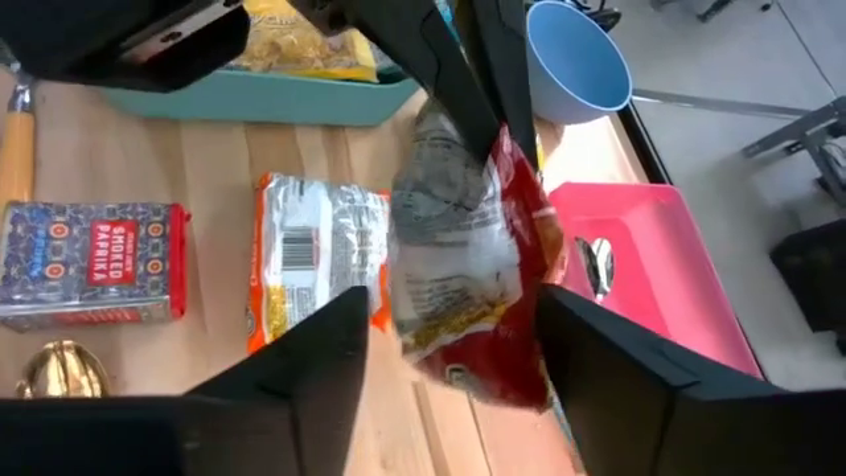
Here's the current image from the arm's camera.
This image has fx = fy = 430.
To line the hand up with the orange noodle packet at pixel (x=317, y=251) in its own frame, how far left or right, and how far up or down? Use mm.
To line the gripper up with the orange noodle packet at pixel (x=317, y=251) in its own frame, it should move 81 millimeters left and 58 millimeters down.
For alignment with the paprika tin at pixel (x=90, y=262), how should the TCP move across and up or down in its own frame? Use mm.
To line the gripper up with the paprika tin at pixel (x=90, y=262) in its own frame, it should move 188 millimeters left and 38 millimeters down.
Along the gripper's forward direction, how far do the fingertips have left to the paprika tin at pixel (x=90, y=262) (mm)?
Ignoring sideways offset, the paprika tin at pixel (x=90, y=262) is ahead of the fingertips along the gripper's axis by 112 millimeters.
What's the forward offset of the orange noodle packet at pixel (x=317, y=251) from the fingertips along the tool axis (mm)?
The axial distance from the jaws to the orange noodle packet at pixel (x=317, y=251) is 174 millimeters.
